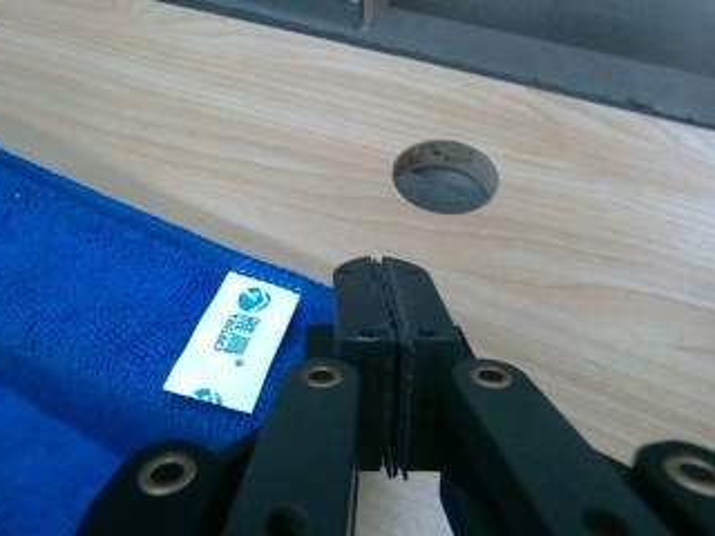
From the lens, the small white care label at 233,340 is about 0.17 meters away.
The camera's distance to point 582,92 is greater than its distance to point 251,184 by 0.97 meters.
The estimated depth of point 304,233 from the camera is 0.21 meters.
